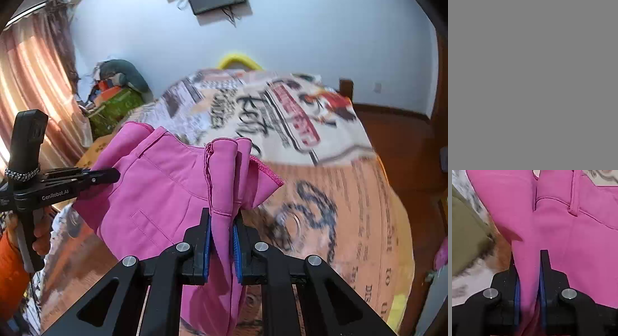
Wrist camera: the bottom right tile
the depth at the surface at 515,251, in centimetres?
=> Roughly 10.6 cm from the viewpoint.
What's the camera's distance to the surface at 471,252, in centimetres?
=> It's about 25.9 cm away.
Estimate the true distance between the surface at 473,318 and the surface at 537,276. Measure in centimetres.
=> Just about 4.5 cm.
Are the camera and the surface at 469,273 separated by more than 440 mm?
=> no
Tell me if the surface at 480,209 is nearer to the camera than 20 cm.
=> no
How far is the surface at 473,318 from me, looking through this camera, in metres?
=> Roughly 0.071 m from the viewpoint.
